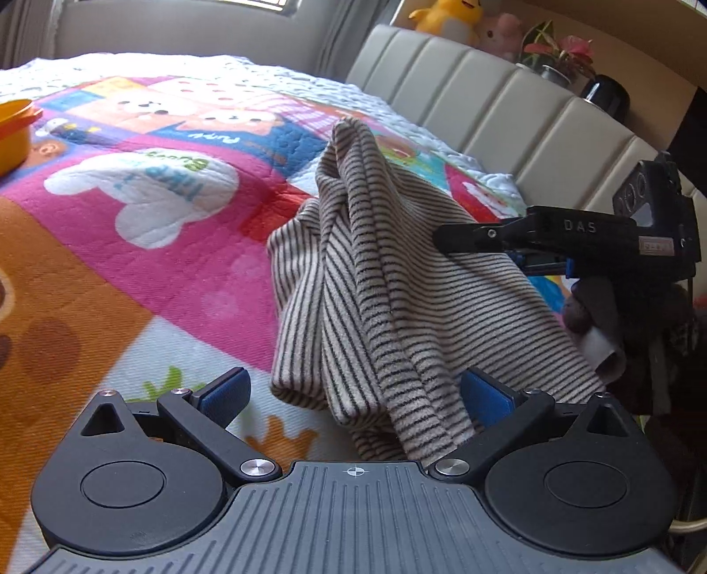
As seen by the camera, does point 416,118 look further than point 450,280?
Yes

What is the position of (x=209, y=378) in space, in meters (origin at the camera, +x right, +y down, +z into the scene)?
(-0.068, 0.041, 0.143)

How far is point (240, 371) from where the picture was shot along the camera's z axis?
12.5 centimetres

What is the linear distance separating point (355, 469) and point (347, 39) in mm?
2198

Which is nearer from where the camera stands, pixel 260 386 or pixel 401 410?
pixel 401 410

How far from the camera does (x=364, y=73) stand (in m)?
1.101

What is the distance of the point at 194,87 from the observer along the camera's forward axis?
1.578ft

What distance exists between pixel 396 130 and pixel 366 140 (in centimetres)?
64.3

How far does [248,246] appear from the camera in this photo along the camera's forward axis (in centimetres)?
22.2

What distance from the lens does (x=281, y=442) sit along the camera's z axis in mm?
134

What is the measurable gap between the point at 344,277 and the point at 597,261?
0.148 meters

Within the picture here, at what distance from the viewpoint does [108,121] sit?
290mm

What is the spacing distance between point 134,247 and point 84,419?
0.458 ft

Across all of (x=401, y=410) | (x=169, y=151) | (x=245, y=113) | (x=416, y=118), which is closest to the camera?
(x=401, y=410)

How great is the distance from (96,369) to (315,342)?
0.343 feet

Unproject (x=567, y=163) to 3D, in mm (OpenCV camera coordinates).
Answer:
(491, -295, 597)

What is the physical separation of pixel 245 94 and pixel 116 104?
9.72 inches

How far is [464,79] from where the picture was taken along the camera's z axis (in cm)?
77.8

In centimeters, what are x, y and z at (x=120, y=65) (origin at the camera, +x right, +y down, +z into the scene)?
(-58.4, -57.1, 51.9)

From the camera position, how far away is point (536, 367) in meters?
0.140

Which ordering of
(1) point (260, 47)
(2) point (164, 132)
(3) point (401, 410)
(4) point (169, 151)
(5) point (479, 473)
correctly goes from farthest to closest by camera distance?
(1) point (260, 47) > (2) point (164, 132) > (4) point (169, 151) > (3) point (401, 410) > (5) point (479, 473)

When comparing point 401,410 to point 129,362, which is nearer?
point 401,410

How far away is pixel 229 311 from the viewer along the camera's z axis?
0.580ft
